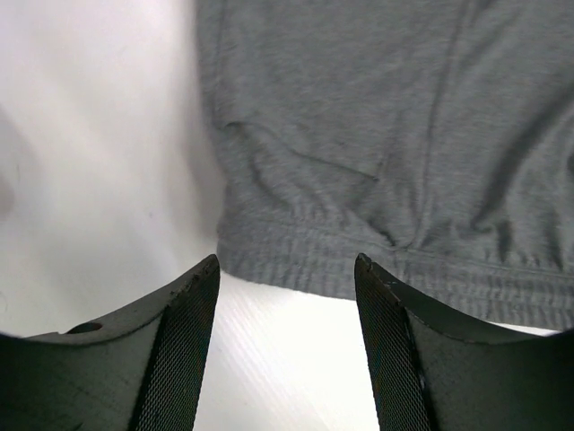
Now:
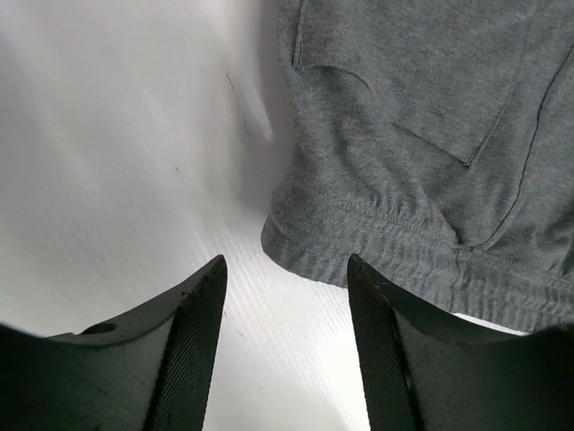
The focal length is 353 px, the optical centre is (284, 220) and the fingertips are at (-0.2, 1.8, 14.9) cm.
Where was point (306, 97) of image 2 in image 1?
[227, 146]
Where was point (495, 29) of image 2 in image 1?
[371, 77]
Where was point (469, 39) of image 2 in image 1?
[350, 88]
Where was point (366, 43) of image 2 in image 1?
[269, 103]
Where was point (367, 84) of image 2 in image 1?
[268, 129]
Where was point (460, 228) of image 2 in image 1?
[386, 231]
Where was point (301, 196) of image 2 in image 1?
[231, 214]
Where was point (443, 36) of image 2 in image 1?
[329, 89]
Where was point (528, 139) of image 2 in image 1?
[422, 151]
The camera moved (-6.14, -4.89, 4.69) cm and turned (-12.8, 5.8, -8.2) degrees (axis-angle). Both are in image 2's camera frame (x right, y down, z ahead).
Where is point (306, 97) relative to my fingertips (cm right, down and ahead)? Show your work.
Same point in image 1: (227, 146)
Lens distortion: small
Without the rotation = (227, 146) rotated by (12.8, -5.8, 8.2) degrees = (202, 44)
Disparity in x = 202 - 306 = -104 px
Pixels from centre = 202 - 284 = -82 px
Depth = (focal length * move right - pixels from centre * move ahead) / disparity = (353 * (-6.14) - (-82) * 4.69) / (-104) = (-2167.42 - (-384.58)) / (-104) = -1782.84 / (-104) = 17.1 cm
Right of the camera = (x - centre x) * depth / focal length = (306 - 284) * 17.1 / 353 = 1.1 cm
Down from the camera = (y - centre y) * depth / focal length = (97 - 220) * 17.1 / 353 = -6.0 cm
Offset = (right, down, depth) - fingertips = (1.1, -6.0, 17.1) - (-0.2, 1.8, 14.9) = (1.3, -7.8, 2.2) cm
Is that point where the fingertips would close? no
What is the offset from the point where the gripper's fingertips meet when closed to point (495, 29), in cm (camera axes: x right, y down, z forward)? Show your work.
Same point in image 1: (371, 77)
Lens distortion: small
Without the rotation = (371, 77) rotated by (12.8, -5.8, 8.2) degrees = (369, -7)
Disparity in x = 369 - 495 = -126 px
Pixels from centre = 369 - 284 = 85 px
Depth = (focal length * move right - pixels from centre * move ahead) / disparity = (353 * (-6.14) - 85 * 4.69) / (-126) = (-2167.42 - 398.65) / (-126) = -2566.07 / (-126) = 20.4 cm
Right of the camera: about 12.6 cm
Down from the camera: about -11.4 cm
Offset = (right, down, depth) - fingertips = (12.6, -11.4, 20.4) - (-0.2, 1.8, 14.9) = (12.8, -13.2, 5.5) cm
Is that point where the fingertips would close? no
